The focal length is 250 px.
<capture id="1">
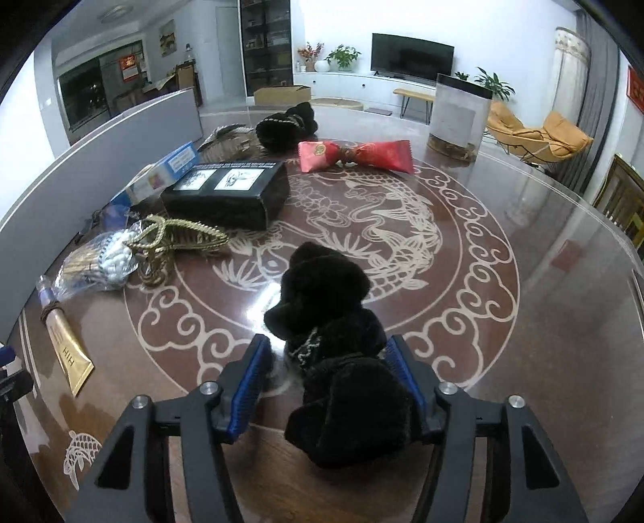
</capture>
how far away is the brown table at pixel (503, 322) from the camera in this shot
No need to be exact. The distance from the camera to the brown table at pixel (503, 322) is 5 inches.
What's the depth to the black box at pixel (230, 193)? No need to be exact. The black box at pixel (230, 193) lies at roughly 7 inches from the camera.
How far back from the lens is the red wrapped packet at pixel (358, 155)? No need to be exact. From where the picture was taken, the red wrapped packet at pixel (358, 155) is about 10 inches away.
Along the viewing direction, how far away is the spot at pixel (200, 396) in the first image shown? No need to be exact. Measured from the camera, the spot at pixel (200, 396) in the first image shown is 3 inches away.
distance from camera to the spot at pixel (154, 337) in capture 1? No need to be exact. The spot at pixel (154, 337) in capture 1 has a depth from the camera of 5 inches.
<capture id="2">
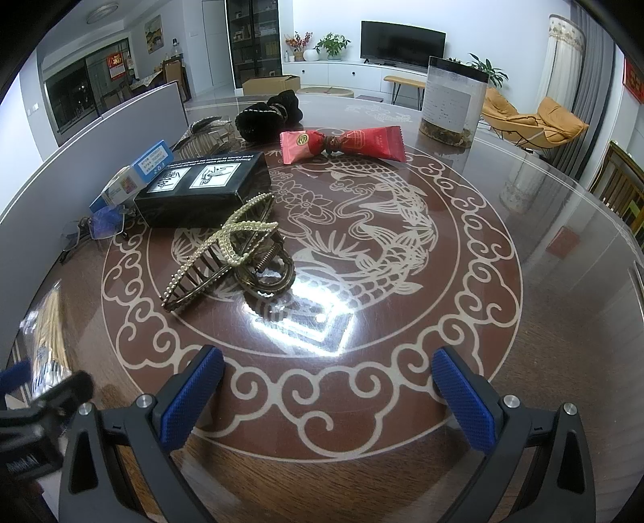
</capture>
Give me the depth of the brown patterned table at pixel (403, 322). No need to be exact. In camera coordinates, the brown patterned table at pixel (403, 322) has a depth of 5 inches.
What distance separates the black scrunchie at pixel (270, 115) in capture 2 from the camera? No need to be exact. The z-distance from the camera to the black scrunchie at pixel (270, 115) in capture 2 is 9 inches.
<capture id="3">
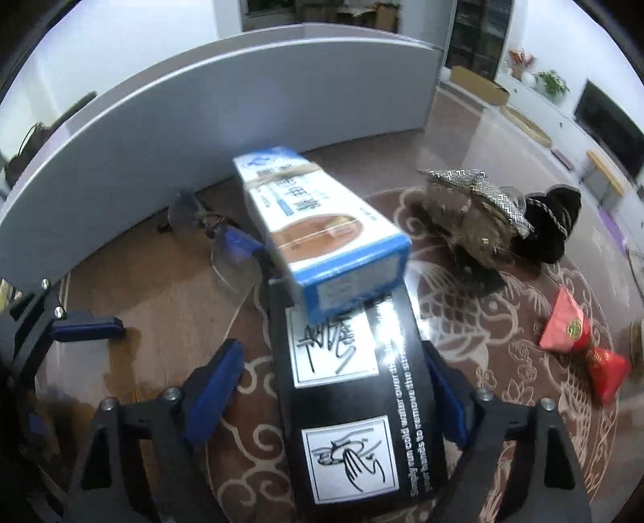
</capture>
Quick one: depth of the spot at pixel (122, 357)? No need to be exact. From where the picture was taken, the spot at pixel (122, 357) is about 4 inches away.
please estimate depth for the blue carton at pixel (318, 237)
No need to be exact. The z-distance from the camera to the blue carton at pixel (318, 237) is 3 inches.
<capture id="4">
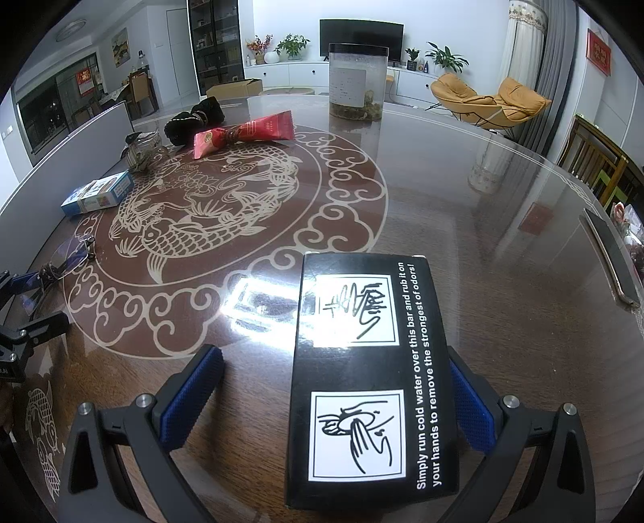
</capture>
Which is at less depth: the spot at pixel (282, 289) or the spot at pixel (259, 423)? Of the spot at pixel (259, 423) and the spot at pixel (282, 289), the one nearer the lens is the spot at pixel (259, 423).
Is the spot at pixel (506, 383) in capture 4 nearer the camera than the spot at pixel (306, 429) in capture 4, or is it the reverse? When the spot at pixel (506, 383) in capture 4 and the spot at pixel (306, 429) in capture 4 are compared by distance to the camera, the closer is the spot at pixel (306, 429) in capture 4.
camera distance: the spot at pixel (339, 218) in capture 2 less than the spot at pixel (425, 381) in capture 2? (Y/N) N
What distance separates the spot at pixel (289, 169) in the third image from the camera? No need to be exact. The depth of the spot at pixel (289, 169) in the third image is 5 inches.
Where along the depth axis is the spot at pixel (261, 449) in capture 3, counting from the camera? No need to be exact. The spot at pixel (261, 449) in capture 3 has a depth from the camera of 3 inches.
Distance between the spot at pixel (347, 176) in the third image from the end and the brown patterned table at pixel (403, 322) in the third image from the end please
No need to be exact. Taking depth into account, the spot at pixel (347, 176) in the third image from the end and the brown patterned table at pixel (403, 322) in the third image from the end are 6 inches apart.
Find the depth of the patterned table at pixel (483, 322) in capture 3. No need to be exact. The patterned table at pixel (483, 322) in capture 3 lies at roughly 5 inches from the camera.
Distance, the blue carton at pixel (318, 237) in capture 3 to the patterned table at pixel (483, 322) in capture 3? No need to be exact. As the crow flies, the blue carton at pixel (318, 237) in capture 3 to the patterned table at pixel (483, 322) in capture 3 is 4 inches.
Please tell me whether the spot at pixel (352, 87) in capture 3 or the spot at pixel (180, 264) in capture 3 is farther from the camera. Between the spot at pixel (352, 87) in capture 3 and the spot at pixel (180, 264) in capture 3, the one lying at greater depth is the spot at pixel (352, 87) in capture 3.
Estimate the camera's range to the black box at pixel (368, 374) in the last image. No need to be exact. The range from the camera to the black box at pixel (368, 374) in the last image is 3 inches.
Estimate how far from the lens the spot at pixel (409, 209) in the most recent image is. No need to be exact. The range from the camera to the spot at pixel (409, 209) in the most recent image is 7 inches.
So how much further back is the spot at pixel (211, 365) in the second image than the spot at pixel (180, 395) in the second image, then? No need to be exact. From the camera, the spot at pixel (211, 365) in the second image is more distant than the spot at pixel (180, 395) in the second image by 1 inch.
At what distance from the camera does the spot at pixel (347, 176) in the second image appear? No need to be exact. The distance from the camera to the spot at pixel (347, 176) in the second image is 8 inches.
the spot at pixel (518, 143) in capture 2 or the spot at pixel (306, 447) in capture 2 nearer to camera Of the spot at pixel (518, 143) in capture 2 and the spot at pixel (306, 447) in capture 2, the shallower in depth is the spot at pixel (306, 447) in capture 2.
